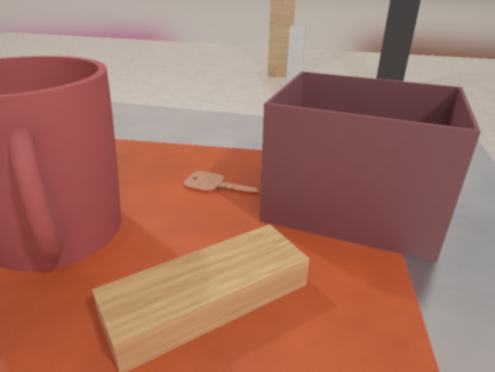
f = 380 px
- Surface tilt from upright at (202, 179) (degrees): 90°
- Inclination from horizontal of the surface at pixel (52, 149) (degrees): 87°
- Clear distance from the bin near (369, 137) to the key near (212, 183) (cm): 1.4 cm
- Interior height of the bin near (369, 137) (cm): 8.2 cm
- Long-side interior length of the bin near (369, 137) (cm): 11.0 cm
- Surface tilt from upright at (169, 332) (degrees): 0°
